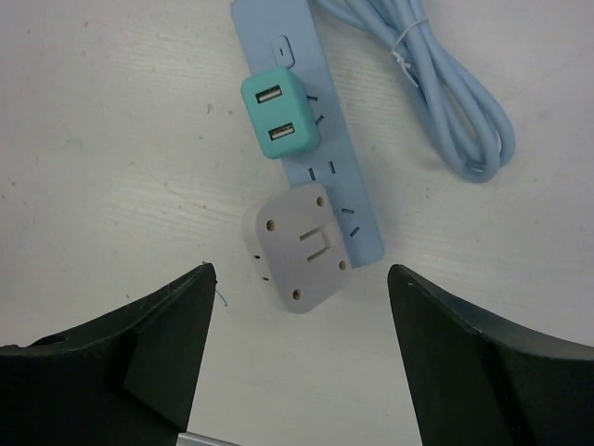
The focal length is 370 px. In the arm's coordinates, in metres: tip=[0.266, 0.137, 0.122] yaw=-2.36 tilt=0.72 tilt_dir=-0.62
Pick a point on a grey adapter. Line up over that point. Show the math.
Grey adapter: pixel (303, 245)
Going straight down, the gripper lands at: (316, 244)
Gap right in the image ≈ -0.006 m
Gap up in the image ≈ 0.001 m
Image right, in the arm's axes = (cos(yaw), sin(yaw)) = (cos(-2.36), sin(-2.36)) = (-0.710, -0.704)
Image up, in the arm's axes = (-sin(yaw), cos(yaw)) = (0.704, -0.710)
Move = gap right · image right + gap up · image up = -0.006 · (-0.710, -0.704) + 0.001 · (0.704, -0.710) = (0.005, 0.004) m
Goal = tip + move = (0.266, 0.137) + (0.005, 0.004) = (0.271, 0.141) m
Length of the move = √(0.005² + 0.004²) = 0.006 m
Lined up before moving (within 0.02 m)? 0.006 < 0.02, so yes
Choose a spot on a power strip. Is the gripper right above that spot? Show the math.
Power strip: pixel (345, 199)
Going straight down, the gripper lands at: (316, 244)
Gap right in the image ≈ 0.015 m
Gap up in the image ≈ 0.023 m
Image right, in the arm's axes = (cos(yaw), sin(yaw)) = (cos(-2.36), sin(-2.36)) = (-0.710, -0.704)
Image up, in the arm's axes = (-sin(yaw), cos(yaw)) = (0.704, -0.710)
Move = gap right · image right + gap up · image up = 0.015 · (-0.710, -0.704) + 0.023 · (0.704, -0.710) = (0.006, -0.027) m
Goal = tip + move = (0.266, 0.137) + (0.006, -0.027) = (0.272, 0.110) m
Length of the move = √(0.006² + (-0.027)²) = 0.028 m
Lined up (within 0.02 m)? 0.028 ≥ 0.02, so no
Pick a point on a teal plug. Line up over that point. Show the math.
Teal plug: pixel (280, 115)
Going straight down, the gripper lands at: (316, 244)
Gap right in the image ≈ -0.015 m
Gap up in the image ≈ 0.067 m
Image right, in the arm's axes = (cos(yaw), sin(yaw)) = (cos(-2.36), sin(-2.36)) = (-0.710, -0.704)
Image up, in the arm's axes = (-sin(yaw), cos(yaw)) = (0.704, -0.710)
Move = gap right · image right + gap up · image up = -0.015 · (-0.710, -0.704) + 0.067 · (0.704, -0.710) = (0.058, -0.037) m
Goal = tip + move = (0.266, 0.137) + (0.058, -0.037) = (0.324, 0.100) m
Length of the move = √(0.058² + (-0.037)²) = 0.069 m
Lined up before moving (within 0.02 m)? 0.069 ≥ 0.02, so no
